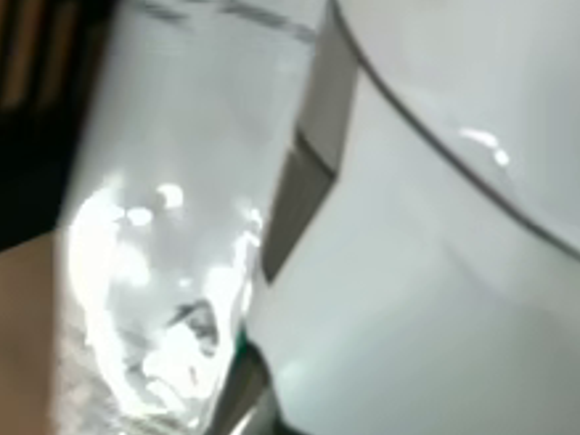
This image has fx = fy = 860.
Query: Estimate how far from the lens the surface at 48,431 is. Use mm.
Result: Looks like 231 millimetres.
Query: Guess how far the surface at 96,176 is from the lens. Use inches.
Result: Looks like 6 inches.
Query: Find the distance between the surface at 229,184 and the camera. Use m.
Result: The depth is 0.14 metres.
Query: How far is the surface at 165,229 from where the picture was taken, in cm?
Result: Somewhere near 14 centimetres.
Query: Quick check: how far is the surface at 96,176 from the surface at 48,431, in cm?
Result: Somewhere around 11 centimetres.
